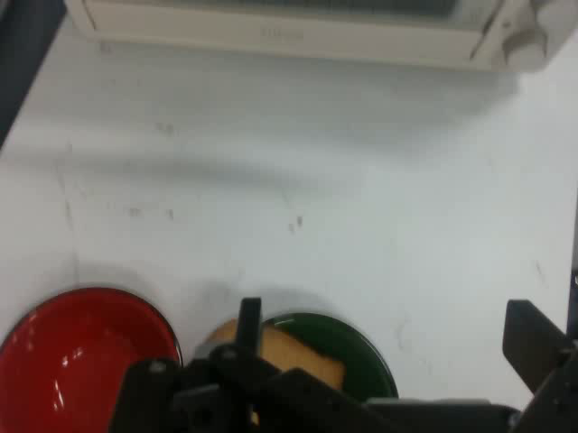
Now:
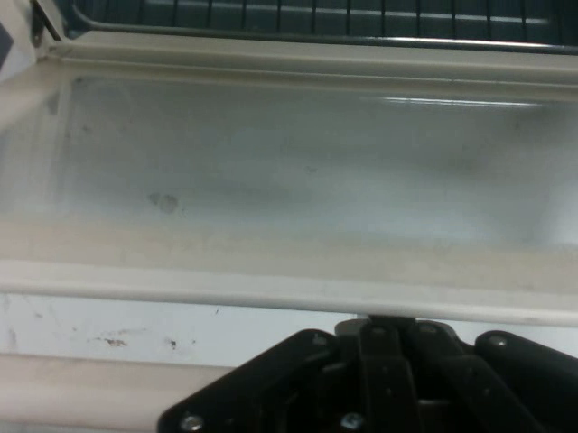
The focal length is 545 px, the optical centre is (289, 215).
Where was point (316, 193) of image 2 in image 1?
[263, 123]
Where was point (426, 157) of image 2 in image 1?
[334, 102]
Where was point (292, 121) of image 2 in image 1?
[249, 77]
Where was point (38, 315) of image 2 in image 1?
[83, 192]
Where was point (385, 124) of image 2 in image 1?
[309, 81]
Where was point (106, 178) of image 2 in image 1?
[126, 110]
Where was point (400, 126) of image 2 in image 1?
[319, 83]
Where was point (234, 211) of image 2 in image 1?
[210, 132]
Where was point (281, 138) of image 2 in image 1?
[241, 88]
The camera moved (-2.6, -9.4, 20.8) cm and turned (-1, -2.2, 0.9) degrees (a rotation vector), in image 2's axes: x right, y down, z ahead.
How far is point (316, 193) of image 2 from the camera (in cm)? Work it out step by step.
Same point in image 1: (263, 123)
Lens distortion: small
Without the rotation = (263, 123) rotated by (1, 2.2, -0.9) degrees = (282, 114)
Parallax in y = 114 - 193 = -79 px
Pixels from centre = 114 - 215 = -101 px
Depth = (focal length * move down - pixels from centre * move ahead) / parallax = (545 * (-9.4) - (-101) * 20.8) / (-79) = (-5123 - (-2100.8)) / (-79) = -3022.2 / (-79) = 38.3 cm
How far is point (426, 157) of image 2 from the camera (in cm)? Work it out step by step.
Same point in image 1: (334, 102)
Lens distortion: small
Without the rotation = (334, 102) rotated by (1, 2.2, -0.9) degrees = (353, 91)
Parallax in x = 353 - 426 = -73 px
Pixels from centre = 353 - 289 = 64 px
Depth = (focal length * move right - pixels from centre * move ahead) / parallax = (545 * (-2.6) - 64 * 20.8) / (-73) = (-1417 - 1331.2) / (-73) = -2748.2 / (-73) = 37.6 cm
